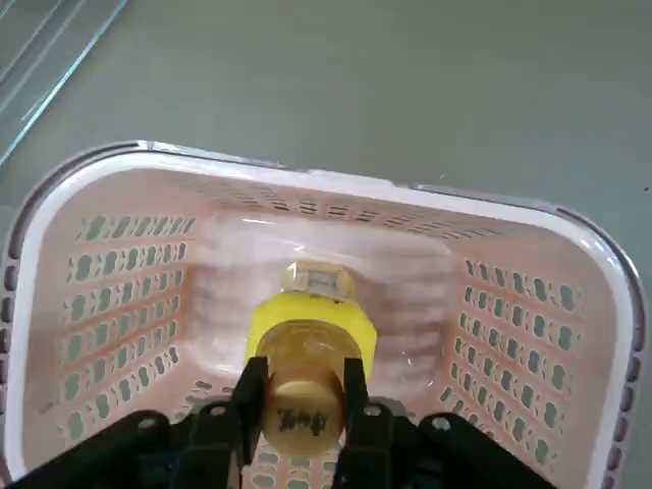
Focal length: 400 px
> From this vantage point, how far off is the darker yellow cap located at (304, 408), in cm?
13.5
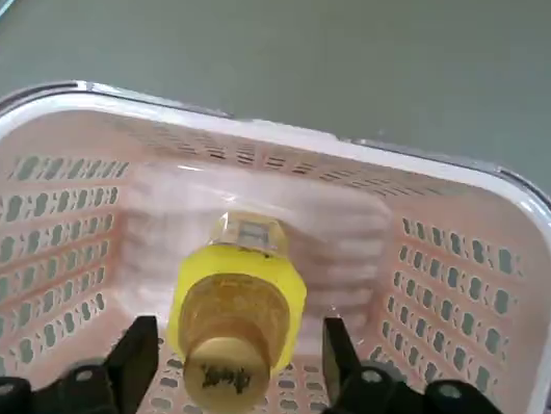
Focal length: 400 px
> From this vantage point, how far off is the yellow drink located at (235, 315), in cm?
14.9
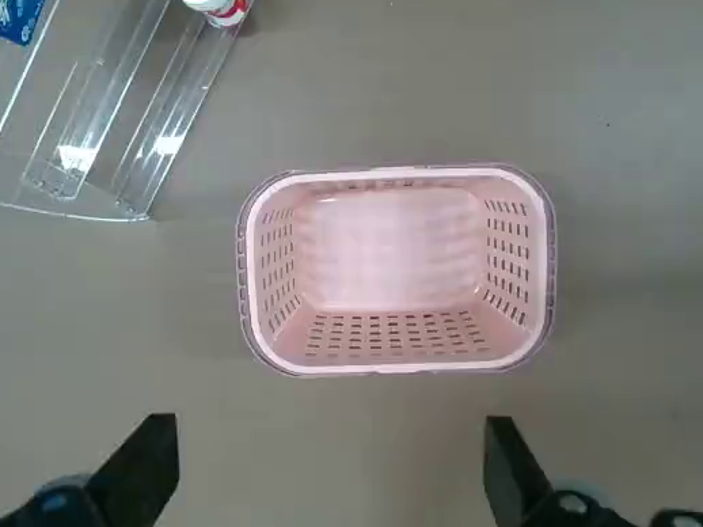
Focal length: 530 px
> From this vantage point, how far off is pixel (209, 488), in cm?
72.8
